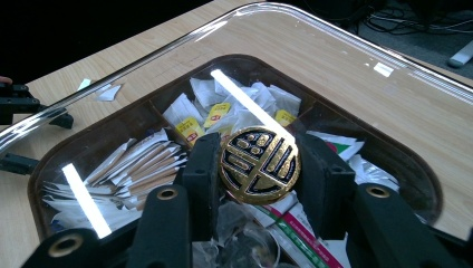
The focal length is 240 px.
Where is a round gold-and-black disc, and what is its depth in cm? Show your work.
Position in the image: (260, 161)
Edges: (220, 165), (299, 165)
Apparent size = 299 − 220 = 79 px
Physical size ≈ 2.7 cm
Depth = focal length × physical size / apparent size = 240 × 2.7 / 79 = 8.2 cm
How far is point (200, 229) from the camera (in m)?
0.072
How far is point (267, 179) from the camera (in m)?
0.080
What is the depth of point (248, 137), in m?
0.088
